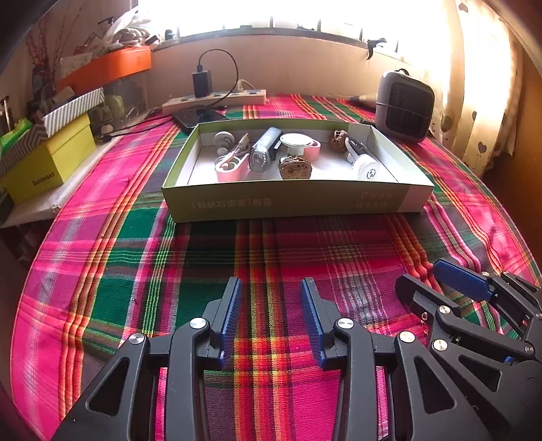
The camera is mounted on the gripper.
Q1. 30 cm — is the spot at column 367, row 202 closer than that to the camera?
A1. Yes

Q2. Give the depth of the spot at column 401, row 78 relative to the camera.
A2. 23.5 cm

Q3. Assess if the spot at column 321, row 286 is at a larger distance from the camera than the spot at column 212, row 220.
A3. No

Q4. How far off is the spot at column 335, row 137 from whoever took this picture?
A4. 23.5 cm

Q5. Is it the spot at column 131, row 160 or the spot at column 218, row 280 that's farther from the camera?
A5. The spot at column 131, row 160

Q6. Find the real distance, not the image one, between the spot at column 131, row 160 and the spot at column 321, row 286.
A6. 30.1 cm

